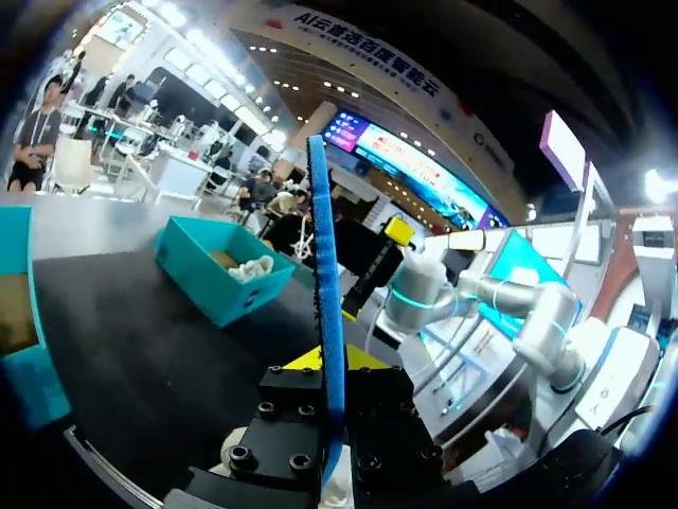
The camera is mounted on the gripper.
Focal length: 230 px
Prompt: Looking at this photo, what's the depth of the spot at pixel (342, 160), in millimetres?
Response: Around 6288 millimetres.

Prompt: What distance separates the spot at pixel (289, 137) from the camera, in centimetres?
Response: Around 623.2 centimetres.

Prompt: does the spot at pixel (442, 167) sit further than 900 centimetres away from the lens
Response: Nope.

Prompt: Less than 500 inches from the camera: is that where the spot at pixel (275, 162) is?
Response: Yep.

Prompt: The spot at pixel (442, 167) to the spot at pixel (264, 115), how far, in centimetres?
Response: Around 568.6 centimetres.

